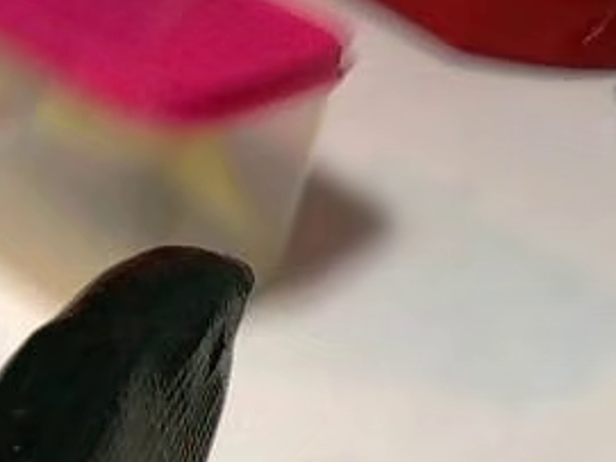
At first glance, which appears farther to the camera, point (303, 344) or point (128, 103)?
point (303, 344)

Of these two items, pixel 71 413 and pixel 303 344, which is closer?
pixel 71 413

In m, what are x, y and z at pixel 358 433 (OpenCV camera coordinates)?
(0.011, 0.045, 0.206)

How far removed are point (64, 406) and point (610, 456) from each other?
0.172 metres

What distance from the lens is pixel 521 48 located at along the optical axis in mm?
392

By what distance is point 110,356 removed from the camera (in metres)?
0.077

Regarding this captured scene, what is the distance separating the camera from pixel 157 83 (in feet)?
0.577

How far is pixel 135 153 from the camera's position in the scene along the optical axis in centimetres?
19.1

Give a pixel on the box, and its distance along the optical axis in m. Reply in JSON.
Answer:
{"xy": [85, 92], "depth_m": 0.180}

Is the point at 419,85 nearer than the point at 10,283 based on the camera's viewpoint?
No

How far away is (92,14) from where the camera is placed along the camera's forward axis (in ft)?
0.639

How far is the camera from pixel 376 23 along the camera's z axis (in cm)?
41.4

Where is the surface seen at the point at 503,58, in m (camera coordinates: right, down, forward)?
(0.085, -0.076, 0.394)

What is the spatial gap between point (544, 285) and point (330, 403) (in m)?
0.087

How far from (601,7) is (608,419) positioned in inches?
9.00

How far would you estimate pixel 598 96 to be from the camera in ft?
1.308

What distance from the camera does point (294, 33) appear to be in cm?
20.8

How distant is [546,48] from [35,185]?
0.251 meters
